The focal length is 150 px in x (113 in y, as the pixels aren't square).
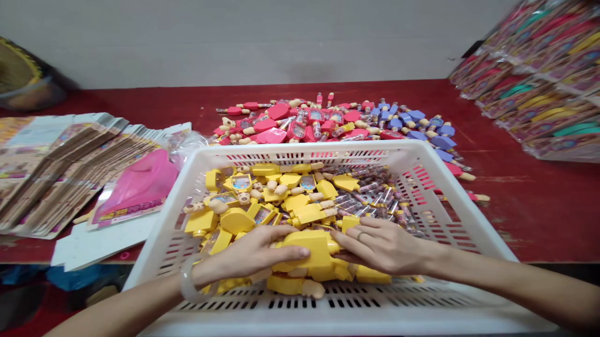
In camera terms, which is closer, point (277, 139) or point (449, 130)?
point (277, 139)

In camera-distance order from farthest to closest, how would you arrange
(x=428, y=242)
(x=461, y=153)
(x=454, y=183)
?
(x=461, y=153) > (x=454, y=183) > (x=428, y=242)

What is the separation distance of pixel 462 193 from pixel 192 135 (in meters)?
0.872

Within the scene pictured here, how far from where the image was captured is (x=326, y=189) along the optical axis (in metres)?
0.432

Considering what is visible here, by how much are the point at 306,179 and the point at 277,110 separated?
12.14 inches

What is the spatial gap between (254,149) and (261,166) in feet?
0.231

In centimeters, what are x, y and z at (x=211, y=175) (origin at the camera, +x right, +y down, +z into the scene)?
(-22.7, 2.3, 39.9)

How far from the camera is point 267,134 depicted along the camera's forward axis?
440 millimetres

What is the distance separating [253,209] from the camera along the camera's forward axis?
362mm

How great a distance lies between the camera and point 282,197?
41.4 centimetres

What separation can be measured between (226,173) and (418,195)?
21.91 inches

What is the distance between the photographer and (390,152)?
16.91 inches

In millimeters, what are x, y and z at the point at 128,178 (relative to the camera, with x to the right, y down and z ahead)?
(-601, 47, 531)

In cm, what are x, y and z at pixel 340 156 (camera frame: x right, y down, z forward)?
(12.9, -4.9, 42.8)

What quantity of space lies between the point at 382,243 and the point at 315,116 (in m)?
0.455

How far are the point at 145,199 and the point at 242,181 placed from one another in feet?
1.173

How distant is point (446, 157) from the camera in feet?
1.797

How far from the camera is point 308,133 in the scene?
44.3 centimetres

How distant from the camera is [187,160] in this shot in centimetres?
35.4

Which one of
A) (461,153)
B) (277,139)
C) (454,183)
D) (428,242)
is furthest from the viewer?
(461,153)

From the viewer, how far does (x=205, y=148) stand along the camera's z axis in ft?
1.260

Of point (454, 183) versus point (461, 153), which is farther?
point (461, 153)

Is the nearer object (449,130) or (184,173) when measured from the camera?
(184,173)
